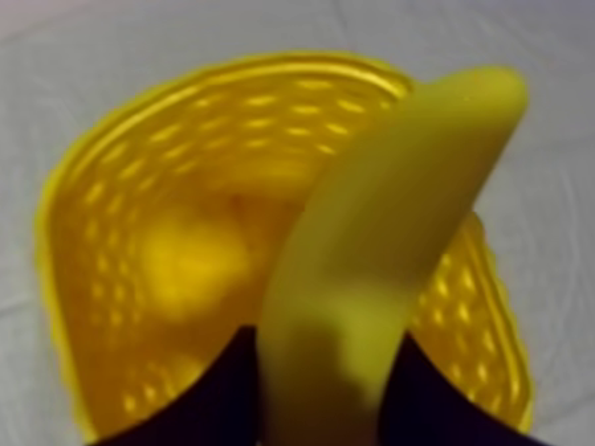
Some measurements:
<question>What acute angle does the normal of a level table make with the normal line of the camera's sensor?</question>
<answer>Around 12 deg</answer>
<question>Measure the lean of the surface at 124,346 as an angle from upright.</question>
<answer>Around 11 deg</answer>
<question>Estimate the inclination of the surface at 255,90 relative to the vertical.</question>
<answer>Around 5 deg</answer>
